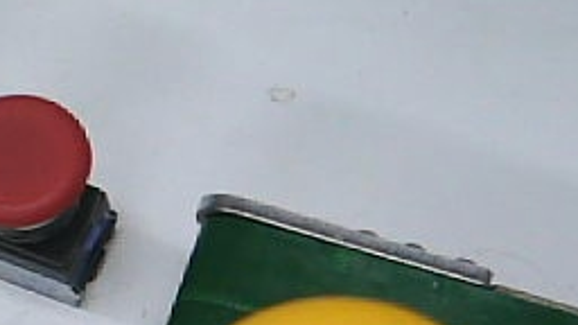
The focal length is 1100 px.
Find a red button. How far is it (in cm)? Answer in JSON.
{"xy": [16, 161], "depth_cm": 28.9}
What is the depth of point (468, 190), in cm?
38.2
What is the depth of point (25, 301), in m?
0.35
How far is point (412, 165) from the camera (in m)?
0.38
